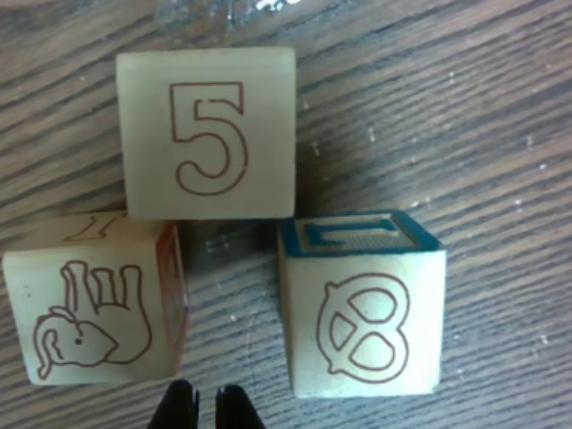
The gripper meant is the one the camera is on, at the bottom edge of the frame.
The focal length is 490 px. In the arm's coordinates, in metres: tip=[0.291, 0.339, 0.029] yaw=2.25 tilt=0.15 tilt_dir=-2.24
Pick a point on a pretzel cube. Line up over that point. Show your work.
Pretzel cube: at (363, 319)
Where the gripper would land: (224, 327)
Gap right in the picture ~ 0.027 m
Gap up in the picture ~ 0.018 m
Picture right, in the arm's axes = (cos(yaw), sin(yaw)) = (cos(2.25), sin(2.25)) = (-0.628, 0.778)
Picture up, in the arm's axes = (-sin(yaw), cos(yaw)) = (-0.778, -0.628)
Move = gap right * picture right + gap up * picture up = 0.027 * (-0.628, 0.778) + 0.018 * (-0.778, -0.628) = (-0.031, 0.010) m
Goal = tip + move = (0.291, 0.339) + (-0.031, 0.010) = (0.260, 0.349) m
Distance to move = sqrt((-0.031)**2 + 0.010**2) = 0.033 m
Lined up before the move (within 0.02 m)? 0.033 >= 0.02, so no
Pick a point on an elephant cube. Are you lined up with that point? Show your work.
Elephant cube: at (92, 322)
Where the gripper would land: (224, 327)
Gap right in the picture ~ -0.024 m
Gap up in the picture ~ 0.016 m
Picture right, in the arm's axes = (cos(yaw), sin(yaw)) = (cos(2.25), sin(2.25)) = (-0.628, 0.778)
Picture up, in the arm's axes = (-sin(yaw), cos(yaw)) = (-0.778, -0.628)
Move = gap right * picture right + gap up * picture up = -0.024 * (-0.628, 0.778) + 0.016 * (-0.778, -0.628) = (0.003, -0.029) m
Goal = tip + move = (0.291, 0.339) + (0.003, -0.029) = (0.294, 0.310) m
Distance to move = sqrt(0.003**2 + (-0.029)**2) = 0.029 m
Lined up (within 0.02 m)? 0.029 >= 0.02, so no
